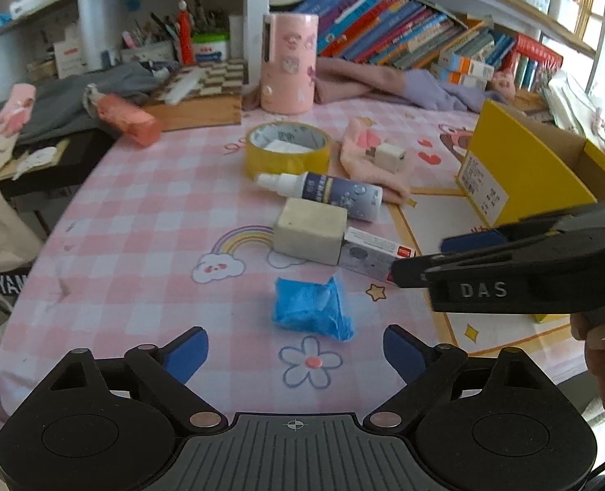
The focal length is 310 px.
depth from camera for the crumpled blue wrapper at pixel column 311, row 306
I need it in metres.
Roughly 0.188 m from the viewpoint.
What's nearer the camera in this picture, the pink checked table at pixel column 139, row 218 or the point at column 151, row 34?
Going with the pink checked table at pixel column 139, row 218.
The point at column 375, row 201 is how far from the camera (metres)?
Approximately 0.258 m.
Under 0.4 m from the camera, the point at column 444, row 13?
no
